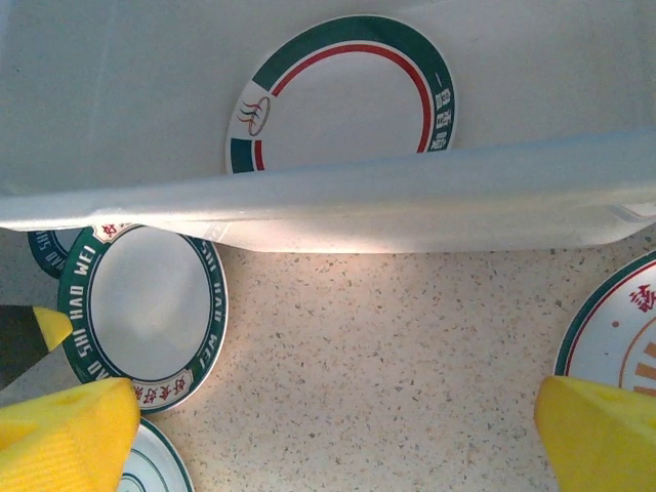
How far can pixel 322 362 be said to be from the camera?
284 mm

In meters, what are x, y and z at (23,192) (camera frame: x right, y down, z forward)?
(-0.137, -0.026, 0.178)

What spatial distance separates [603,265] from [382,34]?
0.22 meters

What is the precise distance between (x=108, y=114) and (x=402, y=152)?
0.18 meters

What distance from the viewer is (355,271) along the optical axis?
0.29 metres

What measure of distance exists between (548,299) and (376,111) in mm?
171

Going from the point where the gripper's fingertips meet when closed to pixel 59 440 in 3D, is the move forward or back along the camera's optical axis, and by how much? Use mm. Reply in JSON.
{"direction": "back", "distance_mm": 23}

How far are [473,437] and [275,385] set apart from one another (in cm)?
13.9

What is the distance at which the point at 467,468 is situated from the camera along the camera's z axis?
23.5 cm

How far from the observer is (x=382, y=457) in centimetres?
25.6

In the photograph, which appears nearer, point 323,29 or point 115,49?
point 115,49

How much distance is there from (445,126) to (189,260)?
0.23m

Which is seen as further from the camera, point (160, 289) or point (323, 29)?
point (160, 289)

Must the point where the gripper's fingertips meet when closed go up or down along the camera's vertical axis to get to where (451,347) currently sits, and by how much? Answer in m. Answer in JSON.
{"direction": "down", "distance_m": 0.027}

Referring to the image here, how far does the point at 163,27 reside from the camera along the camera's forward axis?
0.862 ft

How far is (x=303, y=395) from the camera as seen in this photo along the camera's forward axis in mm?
285

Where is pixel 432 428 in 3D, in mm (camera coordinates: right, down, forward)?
(64, 111, 247)

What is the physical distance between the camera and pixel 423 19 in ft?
0.99

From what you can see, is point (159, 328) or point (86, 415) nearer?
point (86, 415)

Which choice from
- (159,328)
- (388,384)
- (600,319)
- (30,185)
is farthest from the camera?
(159,328)

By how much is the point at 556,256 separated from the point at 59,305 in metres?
0.40

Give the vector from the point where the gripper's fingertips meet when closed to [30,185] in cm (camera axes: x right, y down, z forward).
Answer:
(-13.9, -6.5, 9.0)

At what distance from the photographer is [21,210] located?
0.524 ft

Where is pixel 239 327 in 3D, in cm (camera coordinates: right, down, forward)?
(-7.1, 6.1, 31.7)

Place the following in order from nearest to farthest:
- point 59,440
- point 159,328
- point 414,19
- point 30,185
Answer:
point 59,440, point 30,185, point 414,19, point 159,328

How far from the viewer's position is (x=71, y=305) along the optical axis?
36.1 centimetres

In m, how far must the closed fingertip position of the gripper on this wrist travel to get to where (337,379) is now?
0.19
